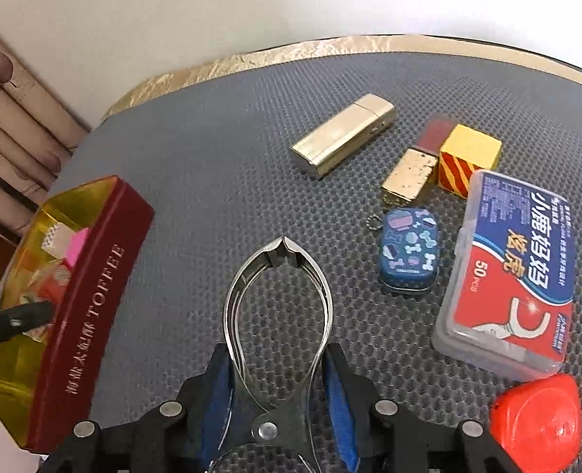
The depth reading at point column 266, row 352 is 5.5 inches.
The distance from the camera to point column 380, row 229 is 6.2 inches.
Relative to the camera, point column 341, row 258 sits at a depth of 6.1 inches.
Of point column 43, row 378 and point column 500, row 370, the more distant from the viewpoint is point column 43, row 378.
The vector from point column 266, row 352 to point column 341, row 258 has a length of 2.5 inches.
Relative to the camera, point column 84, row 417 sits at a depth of 5.8 inches.
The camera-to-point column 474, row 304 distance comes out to 3.6 inches.
